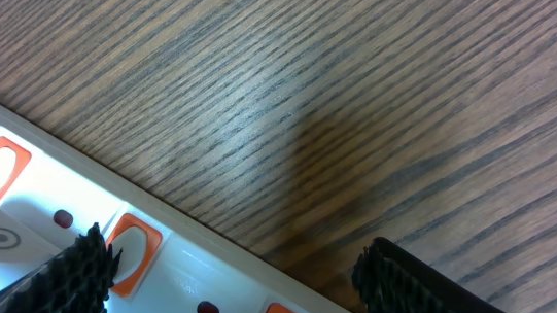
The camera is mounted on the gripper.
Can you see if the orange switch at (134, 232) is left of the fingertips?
Yes
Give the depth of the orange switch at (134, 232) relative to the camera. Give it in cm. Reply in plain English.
The distance from the camera to the orange switch at (134, 232) is 10.5 cm.
